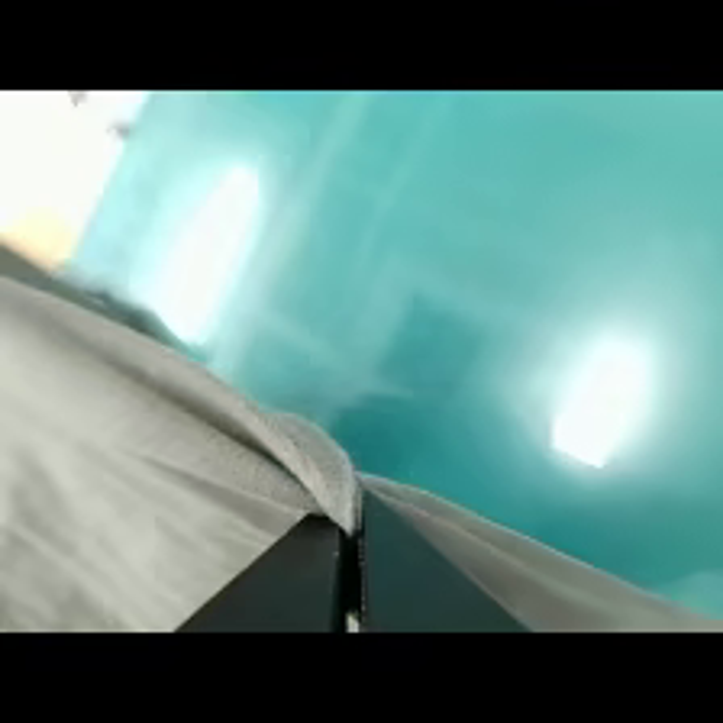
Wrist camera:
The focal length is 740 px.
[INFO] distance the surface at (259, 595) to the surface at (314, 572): 1.2 cm
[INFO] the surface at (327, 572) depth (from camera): 12.0 cm
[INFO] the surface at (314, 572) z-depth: 12.0 cm
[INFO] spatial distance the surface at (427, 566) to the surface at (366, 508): 3.1 cm
